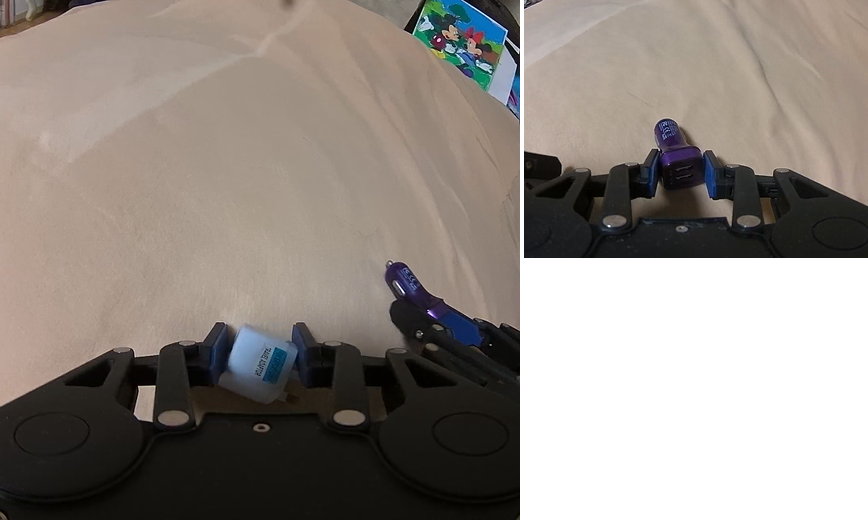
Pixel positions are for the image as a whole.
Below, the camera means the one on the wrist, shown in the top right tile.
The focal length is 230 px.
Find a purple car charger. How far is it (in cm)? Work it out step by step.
Pixel: (678, 161)
Opposite edges: (660, 155), (700, 149)
Size in pixels = √((700 − 660)² + (155 − 149)²) = 40 px
Actual size ≈ 2.1 cm
Depth = focal length × actual size / size in pixels = 230 × 2.1 / 40 = 12.1 cm
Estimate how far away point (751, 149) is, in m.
0.169
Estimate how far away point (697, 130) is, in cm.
18.4
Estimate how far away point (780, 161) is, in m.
0.161
